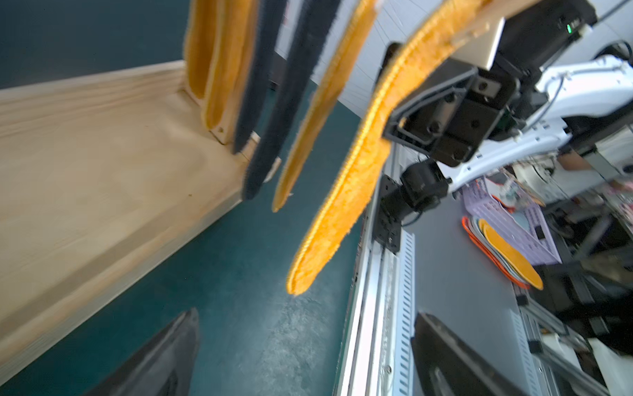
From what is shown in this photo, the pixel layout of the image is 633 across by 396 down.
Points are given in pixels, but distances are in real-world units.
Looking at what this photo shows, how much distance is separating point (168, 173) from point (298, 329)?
0.928ft

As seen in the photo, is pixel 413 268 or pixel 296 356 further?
pixel 413 268

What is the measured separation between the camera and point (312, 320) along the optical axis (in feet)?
1.16

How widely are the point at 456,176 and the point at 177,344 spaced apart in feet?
1.74

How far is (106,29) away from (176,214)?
0.36m

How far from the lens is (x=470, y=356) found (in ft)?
0.24

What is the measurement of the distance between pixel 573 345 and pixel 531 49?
34.06 inches

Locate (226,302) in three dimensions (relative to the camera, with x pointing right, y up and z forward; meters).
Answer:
(-0.118, -0.127, 0.304)

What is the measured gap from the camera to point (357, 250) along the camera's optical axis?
461 millimetres

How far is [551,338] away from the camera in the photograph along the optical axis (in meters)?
0.64

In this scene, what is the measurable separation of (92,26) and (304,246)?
54.0 centimetres

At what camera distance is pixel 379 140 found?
0.491 feet

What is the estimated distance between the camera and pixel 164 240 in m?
0.25

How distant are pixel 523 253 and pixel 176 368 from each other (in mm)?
982

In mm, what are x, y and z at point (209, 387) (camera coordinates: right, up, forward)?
(-118, -195, 258)

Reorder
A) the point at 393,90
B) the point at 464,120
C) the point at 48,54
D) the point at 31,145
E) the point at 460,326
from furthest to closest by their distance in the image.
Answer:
1. the point at 460,326
2. the point at 48,54
3. the point at 31,145
4. the point at 464,120
5. the point at 393,90

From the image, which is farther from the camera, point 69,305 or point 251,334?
point 251,334

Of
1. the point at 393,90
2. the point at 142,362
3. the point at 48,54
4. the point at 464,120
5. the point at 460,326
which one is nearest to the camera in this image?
the point at 142,362

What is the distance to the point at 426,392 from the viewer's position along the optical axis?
0.09 metres

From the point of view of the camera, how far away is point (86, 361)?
22.0 cm

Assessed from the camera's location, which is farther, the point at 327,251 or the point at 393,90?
the point at 327,251

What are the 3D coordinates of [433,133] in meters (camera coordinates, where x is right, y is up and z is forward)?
(0.083, 0.043, 0.171)

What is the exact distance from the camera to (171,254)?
0.29 metres
